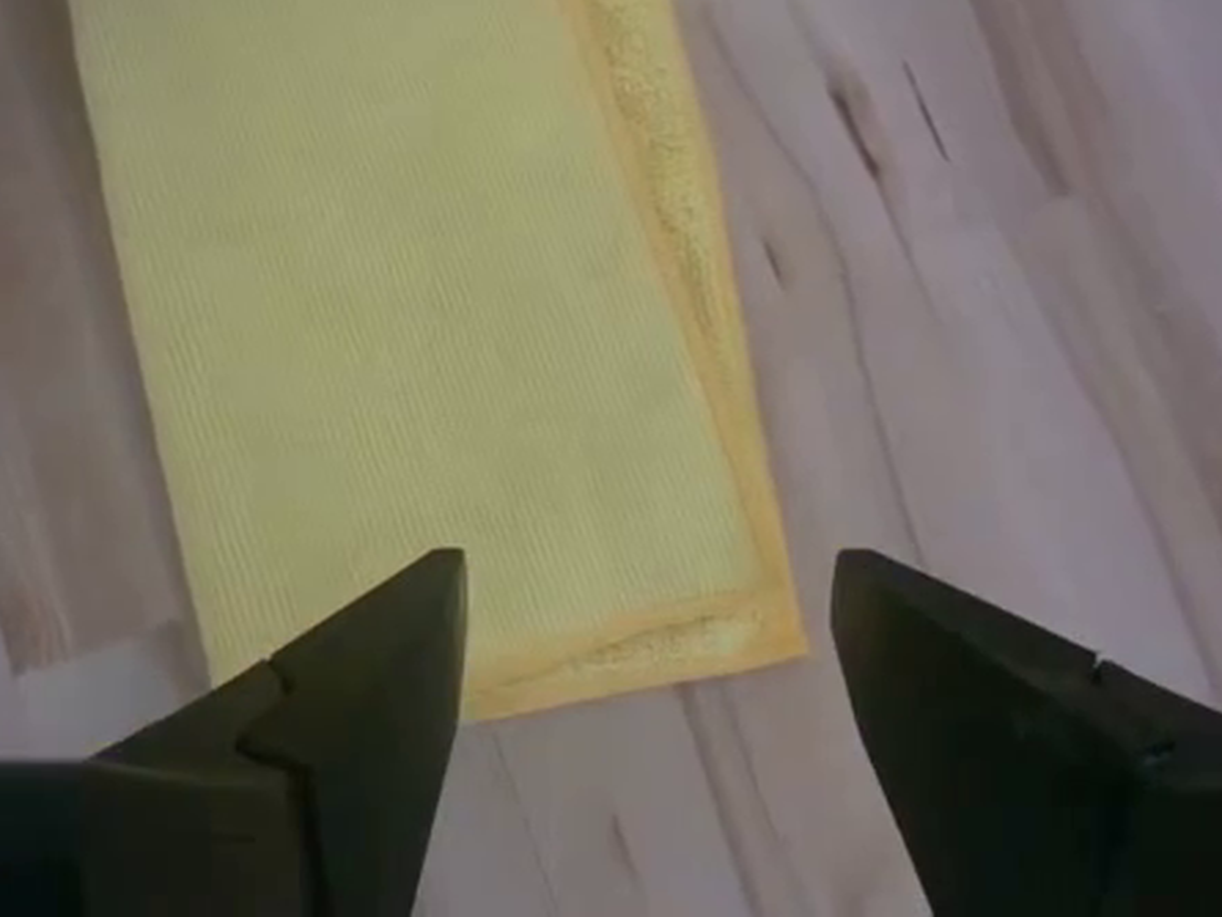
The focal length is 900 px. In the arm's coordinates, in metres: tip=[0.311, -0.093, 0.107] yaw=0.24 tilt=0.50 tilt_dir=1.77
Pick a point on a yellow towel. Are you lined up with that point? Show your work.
Yellow towel: pixel (407, 171)
Where the gripper would land: (598, 567)
Gap right in the picture ≈ -0.051 m
Gap up in the picture ≈ 0.106 m
Picture right, in the arm's axes = (cos(yaw), sin(yaw)) = (cos(0.24), sin(0.24)) = (0.971, 0.238)
Picture up, in the arm's axes = (-sin(yaw), cos(yaw)) = (-0.238, 0.971)
Move = gap right * picture right + gap up * picture up = -0.051 * (0.971, 0.238) + 0.106 * (-0.238, 0.971) = (-0.075, 0.091) m
New position = tip + move = (0.311, -0.093) + (-0.075, 0.091) = (0.236, -0.002) m
Length of the move = sqrt((-0.075)^2 + 0.091^2) = 0.118 m
Lined up (within 0.02 m)? 0.118 >= 0.02, so no
